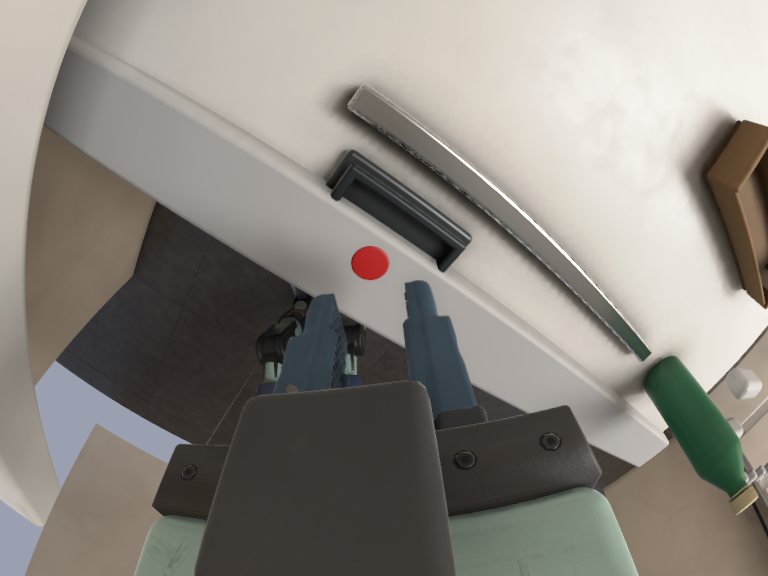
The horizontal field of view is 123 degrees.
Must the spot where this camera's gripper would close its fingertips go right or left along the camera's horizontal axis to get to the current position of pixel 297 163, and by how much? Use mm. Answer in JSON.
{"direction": "left", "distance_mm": 44}

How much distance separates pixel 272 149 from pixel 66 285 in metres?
0.931

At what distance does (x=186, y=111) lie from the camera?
0.496 feet

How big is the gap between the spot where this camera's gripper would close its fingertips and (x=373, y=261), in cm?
4.9

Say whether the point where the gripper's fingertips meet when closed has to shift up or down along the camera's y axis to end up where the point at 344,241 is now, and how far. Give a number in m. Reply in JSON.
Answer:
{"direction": "up", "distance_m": 0.037}

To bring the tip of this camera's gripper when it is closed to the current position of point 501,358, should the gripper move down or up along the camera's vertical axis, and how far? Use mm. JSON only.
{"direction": "down", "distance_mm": 39}

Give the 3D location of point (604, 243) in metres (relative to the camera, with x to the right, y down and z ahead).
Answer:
(0.157, -0.032, 0.219)

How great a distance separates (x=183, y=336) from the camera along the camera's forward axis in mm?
1372

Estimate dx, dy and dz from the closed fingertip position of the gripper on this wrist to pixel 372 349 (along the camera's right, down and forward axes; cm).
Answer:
(-4.2, 23.7, 126.8)

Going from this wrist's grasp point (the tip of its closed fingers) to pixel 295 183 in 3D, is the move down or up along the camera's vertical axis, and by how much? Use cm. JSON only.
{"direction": "up", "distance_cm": 6.6}

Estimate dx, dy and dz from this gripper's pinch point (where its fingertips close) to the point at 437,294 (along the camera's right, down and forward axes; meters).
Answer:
(0.036, -0.008, 0.055)

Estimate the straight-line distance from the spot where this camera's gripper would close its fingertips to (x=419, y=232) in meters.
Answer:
0.069

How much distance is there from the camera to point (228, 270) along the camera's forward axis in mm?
1220

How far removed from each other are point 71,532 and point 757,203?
2.772 m

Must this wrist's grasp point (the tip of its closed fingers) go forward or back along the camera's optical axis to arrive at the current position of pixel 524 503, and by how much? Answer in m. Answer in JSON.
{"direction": "back", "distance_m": 0.105}

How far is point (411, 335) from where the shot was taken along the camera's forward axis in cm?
11.8

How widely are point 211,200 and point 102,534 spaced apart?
2.427m

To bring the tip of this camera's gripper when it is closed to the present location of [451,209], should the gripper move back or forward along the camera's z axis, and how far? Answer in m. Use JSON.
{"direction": "forward", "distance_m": 0.048}

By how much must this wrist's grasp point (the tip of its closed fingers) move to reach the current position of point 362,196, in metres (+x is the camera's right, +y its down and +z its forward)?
(-0.008, -0.062, 0.035)

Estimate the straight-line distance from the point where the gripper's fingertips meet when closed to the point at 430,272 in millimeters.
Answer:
60
